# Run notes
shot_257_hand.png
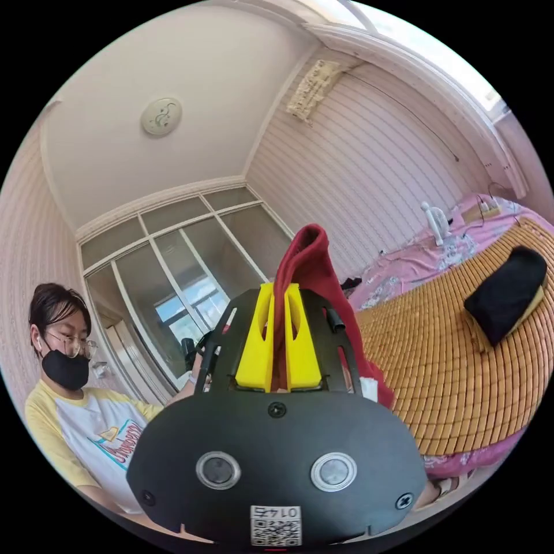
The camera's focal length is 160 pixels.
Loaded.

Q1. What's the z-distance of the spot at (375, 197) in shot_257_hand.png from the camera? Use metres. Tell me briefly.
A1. Maybe 1.71m.

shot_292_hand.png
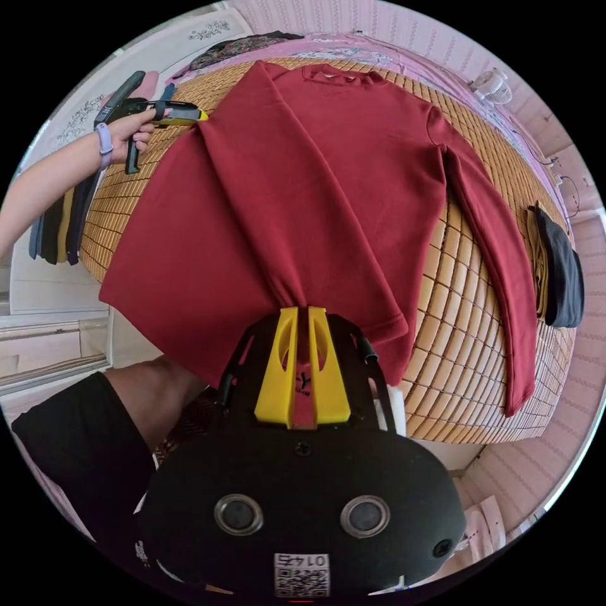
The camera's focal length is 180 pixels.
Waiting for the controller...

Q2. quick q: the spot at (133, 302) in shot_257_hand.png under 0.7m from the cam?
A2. No

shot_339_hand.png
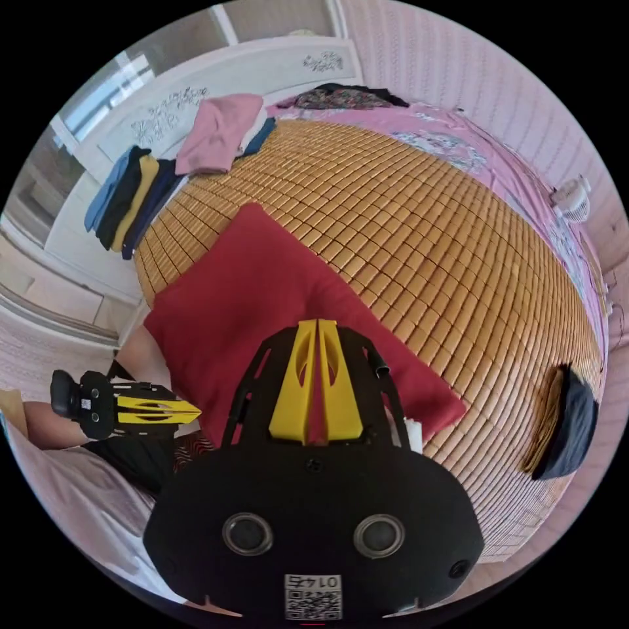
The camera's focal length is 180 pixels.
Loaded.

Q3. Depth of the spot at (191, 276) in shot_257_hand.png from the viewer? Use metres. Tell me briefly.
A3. 2.22m from the camera.

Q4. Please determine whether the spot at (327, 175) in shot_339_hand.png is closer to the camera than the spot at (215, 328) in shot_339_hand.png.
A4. No

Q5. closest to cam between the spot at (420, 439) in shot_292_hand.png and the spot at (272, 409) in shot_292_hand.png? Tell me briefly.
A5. The spot at (272, 409) in shot_292_hand.png is closer to the camera.

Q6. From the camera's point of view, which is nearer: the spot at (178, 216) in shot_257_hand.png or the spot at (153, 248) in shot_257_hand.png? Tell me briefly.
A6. It looks like the spot at (153, 248) in shot_257_hand.png is nearer.

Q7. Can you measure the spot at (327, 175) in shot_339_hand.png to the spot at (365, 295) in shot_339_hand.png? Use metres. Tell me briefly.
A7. ~0.32m

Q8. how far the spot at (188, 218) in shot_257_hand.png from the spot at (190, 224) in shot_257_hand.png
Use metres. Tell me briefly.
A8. My estimate is 0.12m.

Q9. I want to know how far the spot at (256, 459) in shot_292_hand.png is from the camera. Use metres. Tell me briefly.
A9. Roughly 0.04m from the viewpoint.

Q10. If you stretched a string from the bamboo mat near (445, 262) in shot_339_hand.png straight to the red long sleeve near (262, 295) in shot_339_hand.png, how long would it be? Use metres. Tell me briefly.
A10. approx 0.33m

